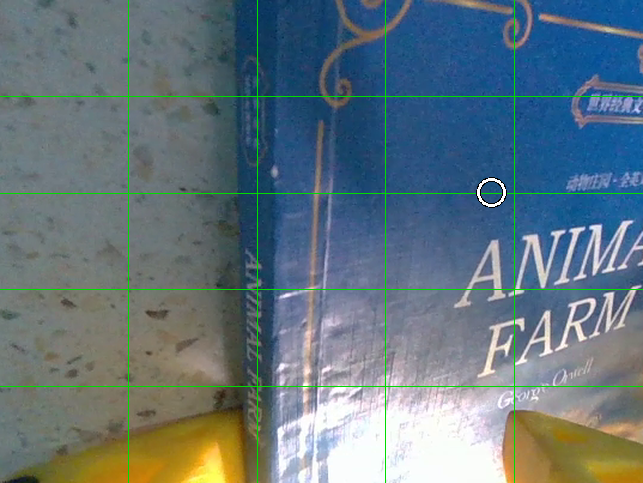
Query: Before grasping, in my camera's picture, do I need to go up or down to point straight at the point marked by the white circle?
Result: Up, in its own frame.
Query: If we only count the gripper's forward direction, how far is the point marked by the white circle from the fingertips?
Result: Something like 0.8 cm.
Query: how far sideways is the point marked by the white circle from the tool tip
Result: I'd say 1.9 cm to the right.
